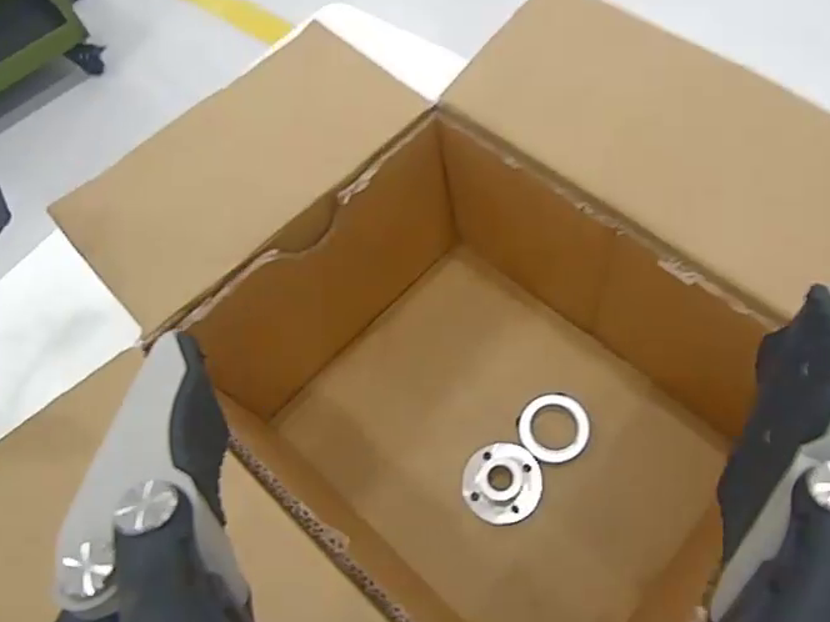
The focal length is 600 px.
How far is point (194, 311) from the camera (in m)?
0.341
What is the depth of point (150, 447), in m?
0.091
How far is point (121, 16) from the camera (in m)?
1.686
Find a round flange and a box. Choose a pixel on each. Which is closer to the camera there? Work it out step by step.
Round flange: pixel (503, 483), depth ≈ 42.6 cm
Box: pixel (608, 204), depth ≈ 35.1 cm
Depths: 35.1 < 42.6
Closer: box
